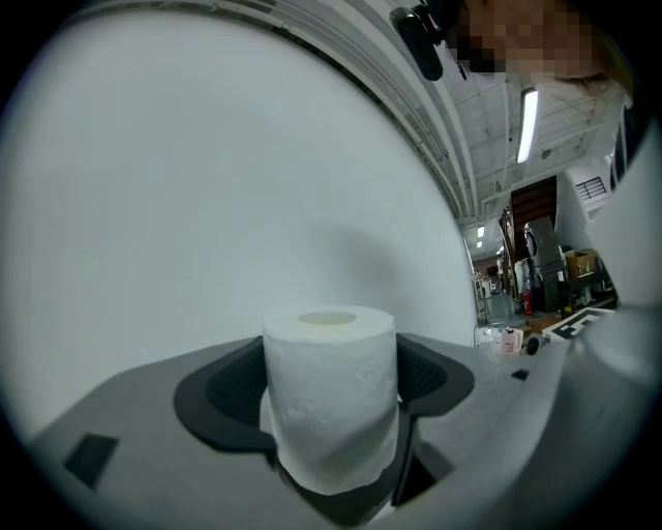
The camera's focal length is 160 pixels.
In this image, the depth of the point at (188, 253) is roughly 0.100 meters.
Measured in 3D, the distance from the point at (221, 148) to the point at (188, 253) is 0.129 meters.
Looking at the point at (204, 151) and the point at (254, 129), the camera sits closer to the point at (204, 151).
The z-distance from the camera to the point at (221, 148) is 0.133 meters.
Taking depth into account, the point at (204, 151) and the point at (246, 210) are 0.090 meters apart.
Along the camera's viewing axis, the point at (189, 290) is 0.096 meters out.
